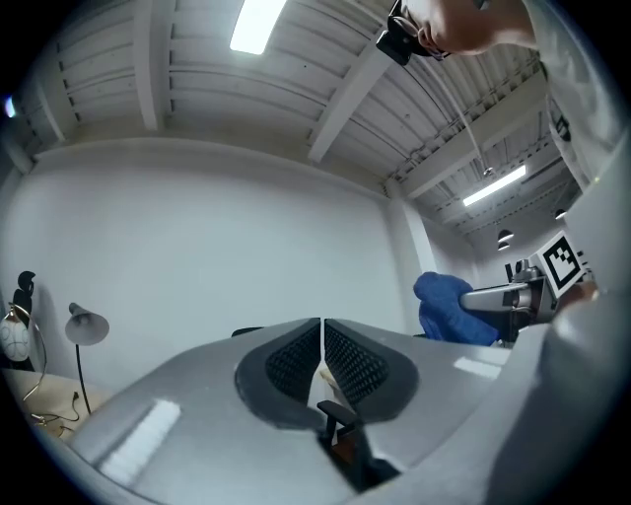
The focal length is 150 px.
Q1. What is the depth value of the spot at (340, 381)?
A1. 86 millimetres

Q2. Ranking the spot at (293, 331) and the spot at (381, 359) by distance from the camera, which comes out farther?
A2. the spot at (293, 331)

Q3. The spot at (333, 333) and the spot at (386, 351): which is further from the camera?
A3. the spot at (333, 333)

Q4. Tell me how far it is between the spot at (293, 331) and the spot at (376, 364).
A4. 50 millimetres

Q5. For this image, is the spot at (281, 382) less than 30 millimetres away from the camera? (Y/N)
A5. N

Q6. Given 30 millimetres, is the spot at (376, 364) nearer the camera than that? (Y/N)
A6. N

Q7. Distance of the spot at (381, 359) relative to the spot at (281, 382)?
A7. 55 millimetres

